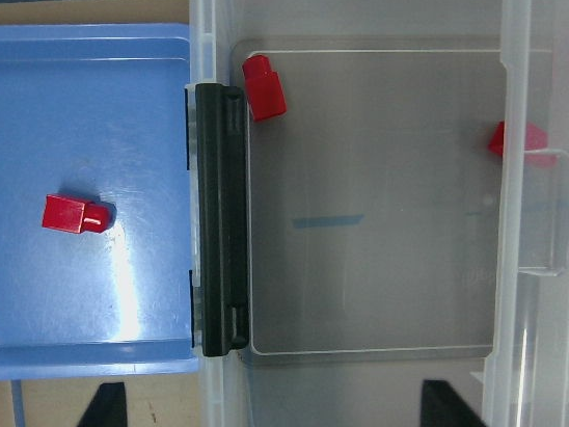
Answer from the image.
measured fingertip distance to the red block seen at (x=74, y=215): 34.0 cm
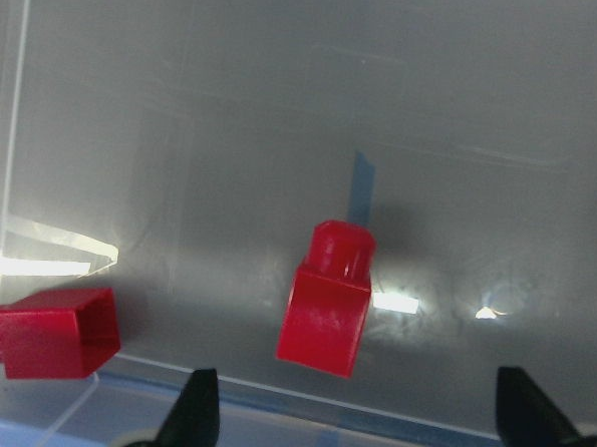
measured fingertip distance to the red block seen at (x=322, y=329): 2.8 cm
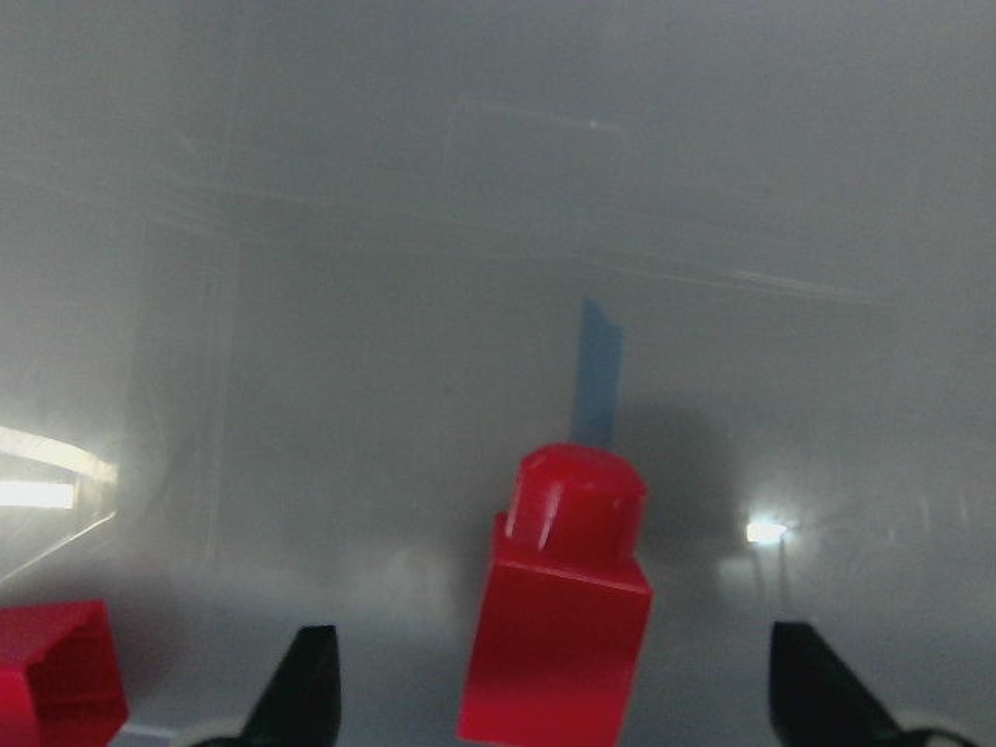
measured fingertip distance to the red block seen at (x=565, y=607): 2.6 cm
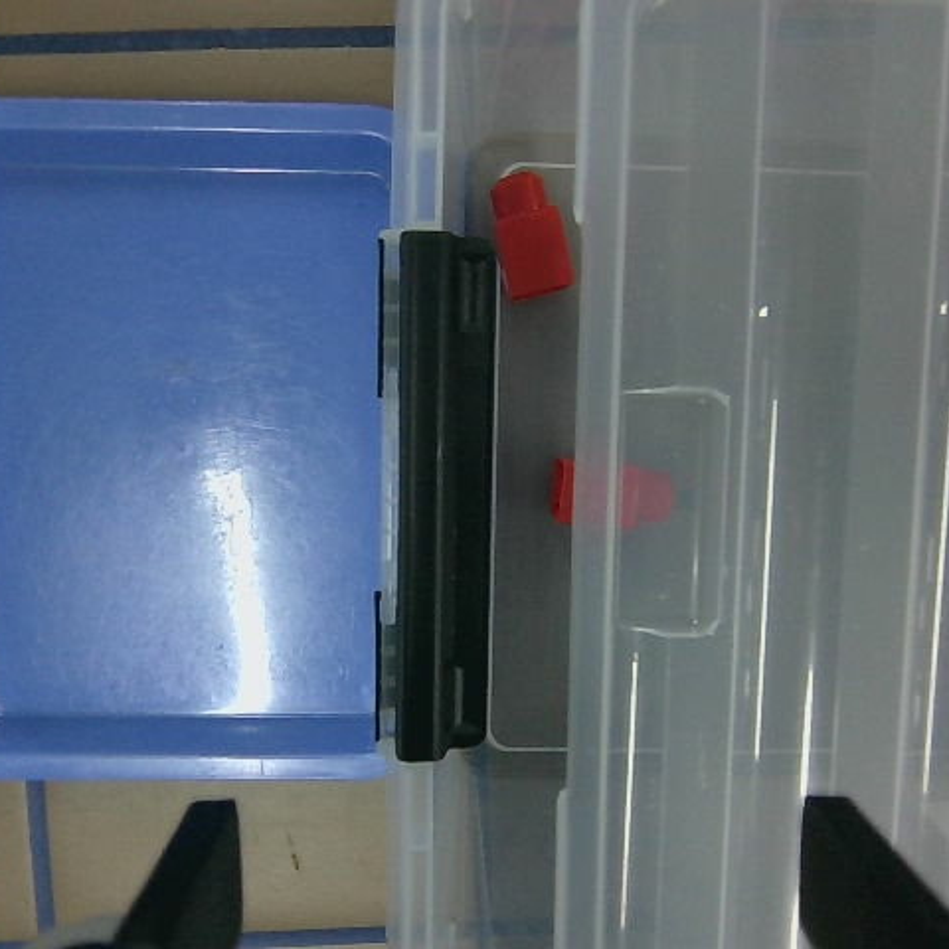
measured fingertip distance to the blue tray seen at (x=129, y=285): 38.4 cm
